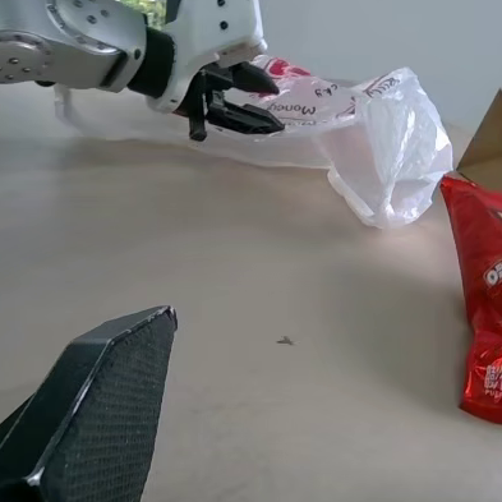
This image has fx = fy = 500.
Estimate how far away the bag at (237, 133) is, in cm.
39.6
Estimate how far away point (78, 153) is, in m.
0.364
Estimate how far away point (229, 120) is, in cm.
40.0
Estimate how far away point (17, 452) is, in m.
0.058
